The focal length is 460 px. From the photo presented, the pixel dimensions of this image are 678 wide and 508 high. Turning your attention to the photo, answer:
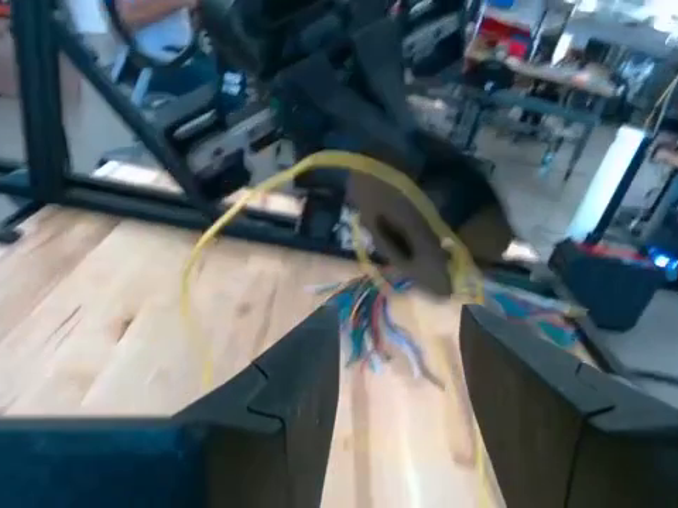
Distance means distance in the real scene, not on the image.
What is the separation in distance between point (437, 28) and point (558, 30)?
4759 mm

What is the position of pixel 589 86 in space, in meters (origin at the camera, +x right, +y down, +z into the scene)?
(2.078, -1.386, 3.679)

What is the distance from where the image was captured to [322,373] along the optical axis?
7.9 centimetres

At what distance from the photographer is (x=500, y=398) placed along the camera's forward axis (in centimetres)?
8.2

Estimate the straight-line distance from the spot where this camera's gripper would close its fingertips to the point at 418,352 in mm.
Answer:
403

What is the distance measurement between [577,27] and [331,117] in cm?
488.4

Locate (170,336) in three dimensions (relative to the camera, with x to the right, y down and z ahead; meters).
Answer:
(-0.159, 0.078, 0.441)

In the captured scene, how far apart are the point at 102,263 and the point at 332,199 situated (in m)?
0.283

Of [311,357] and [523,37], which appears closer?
[311,357]

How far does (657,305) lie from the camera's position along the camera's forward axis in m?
2.463

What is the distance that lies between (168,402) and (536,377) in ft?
1.190

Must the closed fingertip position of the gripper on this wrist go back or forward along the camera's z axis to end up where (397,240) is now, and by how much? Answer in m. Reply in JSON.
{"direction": "forward", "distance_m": 0.096}

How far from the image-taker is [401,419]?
0.408 meters

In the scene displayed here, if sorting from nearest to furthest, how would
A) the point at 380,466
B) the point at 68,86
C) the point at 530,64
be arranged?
the point at 380,466, the point at 68,86, the point at 530,64

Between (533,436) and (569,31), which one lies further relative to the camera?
(569,31)

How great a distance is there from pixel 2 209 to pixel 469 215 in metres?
0.601

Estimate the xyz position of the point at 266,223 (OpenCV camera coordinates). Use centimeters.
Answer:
(-10.1, -4.3, 64.6)

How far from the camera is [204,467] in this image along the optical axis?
1.39 inches

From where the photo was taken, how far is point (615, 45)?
400.9 centimetres

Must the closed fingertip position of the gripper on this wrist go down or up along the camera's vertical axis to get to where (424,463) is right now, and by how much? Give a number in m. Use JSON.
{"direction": "down", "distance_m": 0.154}

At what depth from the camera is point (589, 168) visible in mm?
4211

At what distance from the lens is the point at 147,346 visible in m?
0.424

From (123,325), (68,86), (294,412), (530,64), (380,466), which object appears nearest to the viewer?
(294,412)

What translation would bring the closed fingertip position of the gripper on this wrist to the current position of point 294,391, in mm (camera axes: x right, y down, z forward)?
(-21, 2, -43)

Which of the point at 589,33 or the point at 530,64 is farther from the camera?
the point at 589,33

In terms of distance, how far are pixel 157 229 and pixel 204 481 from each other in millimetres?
613

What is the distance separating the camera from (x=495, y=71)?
3391mm
